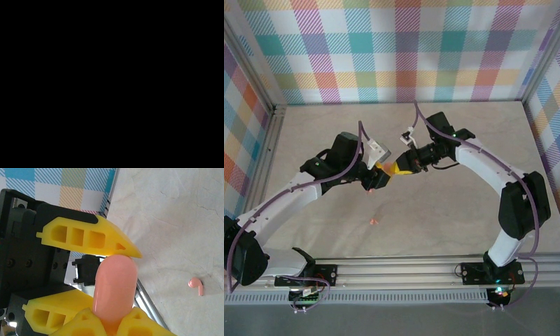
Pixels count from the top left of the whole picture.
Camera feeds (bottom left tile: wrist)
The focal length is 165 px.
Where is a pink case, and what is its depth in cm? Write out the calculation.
Position in the image: (115, 283)
Endpoints: (108, 334), (119, 255)
Apparent size = √((119 − 108)² + (334 − 255)²) = 80 px
Real size ≈ 3.8 cm
Depth = focal length × real size / apparent size = 165 × 3.8 / 80 = 7.8 cm
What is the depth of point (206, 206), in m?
0.263
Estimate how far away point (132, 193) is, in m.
0.462
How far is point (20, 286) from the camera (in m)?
0.121
